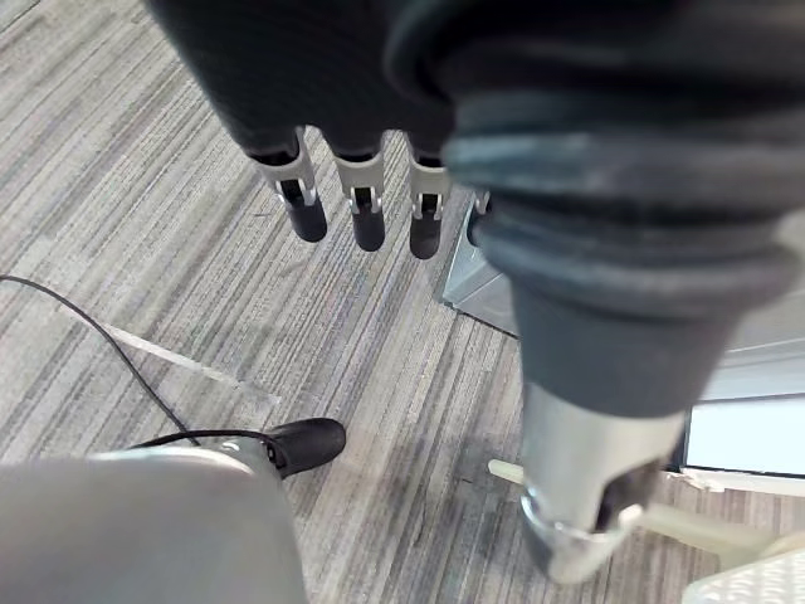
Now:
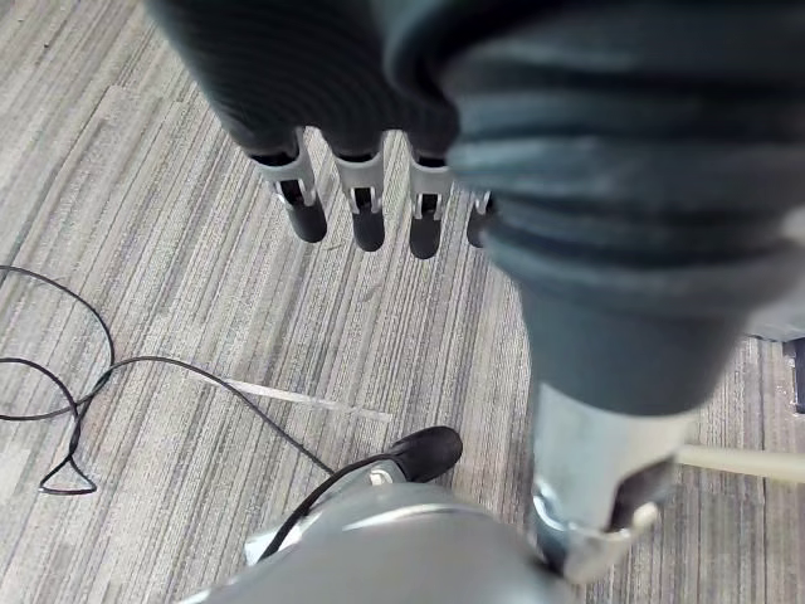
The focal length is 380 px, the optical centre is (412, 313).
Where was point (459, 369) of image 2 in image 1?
[362, 366]
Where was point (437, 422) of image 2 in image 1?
[326, 413]
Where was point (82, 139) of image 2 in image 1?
[12, 29]
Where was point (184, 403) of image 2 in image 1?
[46, 338]
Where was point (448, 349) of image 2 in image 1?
[356, 344]
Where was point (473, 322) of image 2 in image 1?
[387, 323]
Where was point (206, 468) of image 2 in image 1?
[54, 414]
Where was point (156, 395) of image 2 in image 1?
[16, 323]
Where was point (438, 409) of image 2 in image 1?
[331, 401]
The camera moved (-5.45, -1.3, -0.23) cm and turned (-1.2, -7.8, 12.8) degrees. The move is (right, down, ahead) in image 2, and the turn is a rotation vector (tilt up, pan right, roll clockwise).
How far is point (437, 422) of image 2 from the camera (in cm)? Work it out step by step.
Same point in image 1: (326, 413)
Lens distortion: small
Corrected for the turn = (326, 413) rotated by (1.2, 7.8, -12.8) degrees = (402, 413)
Shift in x = 402 - 437 = -35 px
Pixels from centre = 402 - 412 = -10 px
Depth = (focal length * move right - pixels from centre * move ahead) / shift = (380 * (-5.45) - (-10) * (-0.23)) / (-35) = (-2071 - 2.3) / (-35) = -2073.3 / (-35) = 59.2 cm
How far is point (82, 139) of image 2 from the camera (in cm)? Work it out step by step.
Same point in image 1: (12, 29)
Lens distortion: too large to triangulate
Estimated depth ≈ 65.2 cm
